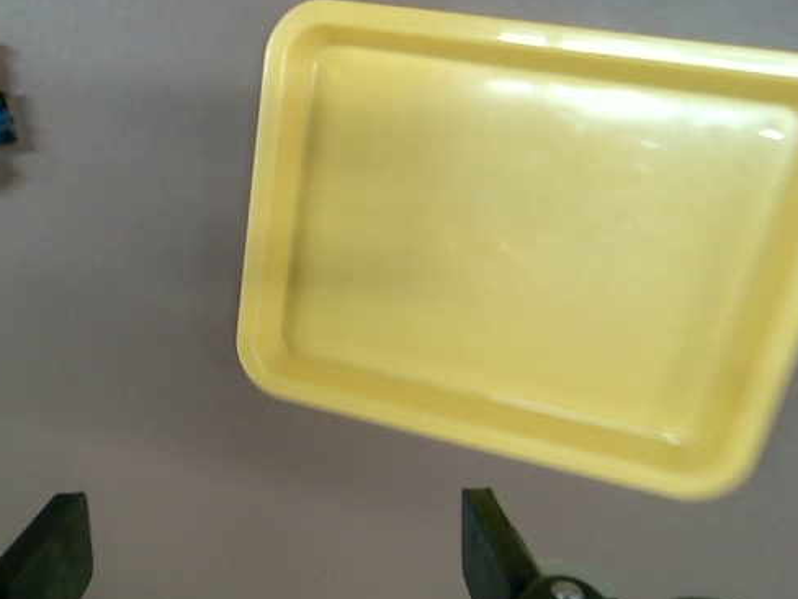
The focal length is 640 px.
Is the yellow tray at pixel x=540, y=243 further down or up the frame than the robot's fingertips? In the frame, the yellow tray at pixel x=540, y=243 appears further up.
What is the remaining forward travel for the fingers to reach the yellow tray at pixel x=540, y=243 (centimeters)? Around 24.2 cm forward.
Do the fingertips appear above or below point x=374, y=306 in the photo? The fingertips appear below point x=374, y=306 in the photo.
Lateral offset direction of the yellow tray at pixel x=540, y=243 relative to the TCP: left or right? I'm going with right.
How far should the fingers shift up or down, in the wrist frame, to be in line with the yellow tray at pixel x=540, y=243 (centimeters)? Approximately 5.0 cm up.
